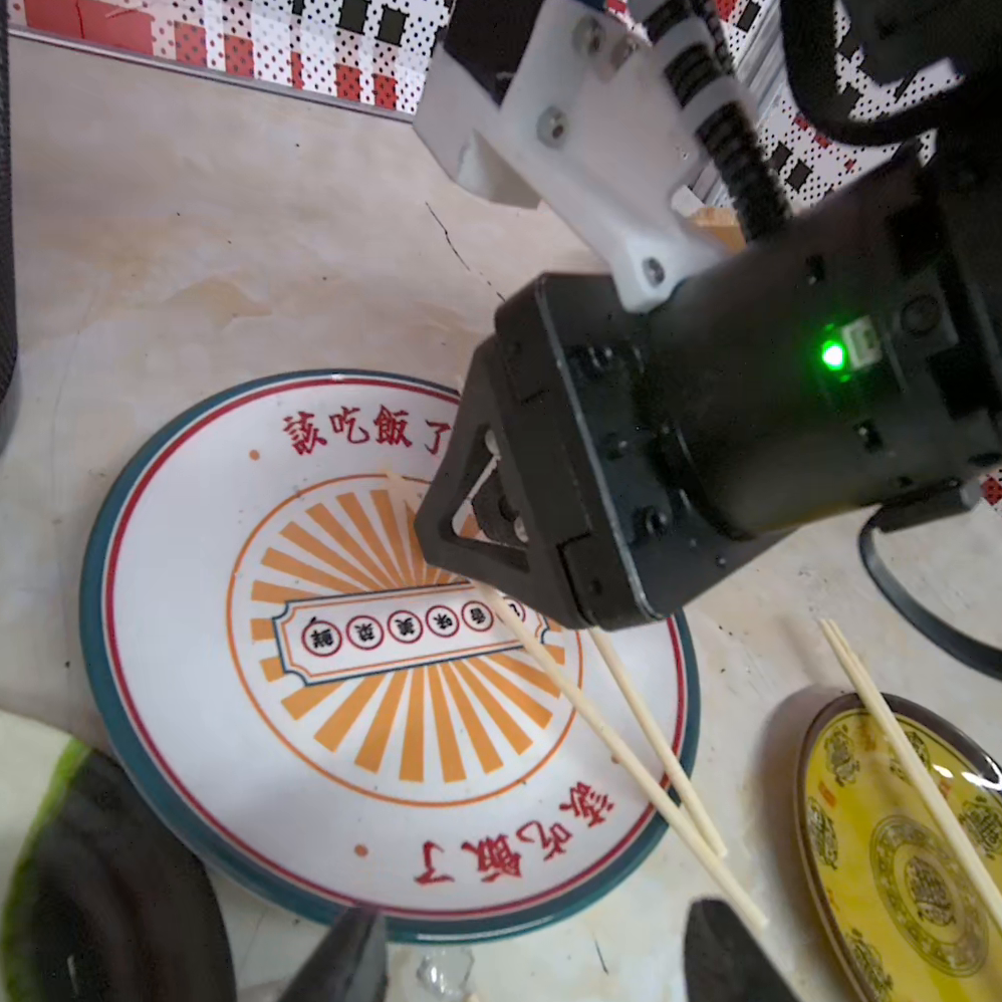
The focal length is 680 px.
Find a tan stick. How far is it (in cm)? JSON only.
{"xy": [678, 772], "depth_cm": 21.8}
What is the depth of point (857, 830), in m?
0.269
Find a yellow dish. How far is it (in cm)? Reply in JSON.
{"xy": [939, 981], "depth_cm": 24.3}
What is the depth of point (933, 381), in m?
0.108
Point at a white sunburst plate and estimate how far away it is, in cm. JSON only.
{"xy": [343, 734], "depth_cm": 20.1}
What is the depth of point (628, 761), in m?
0.226
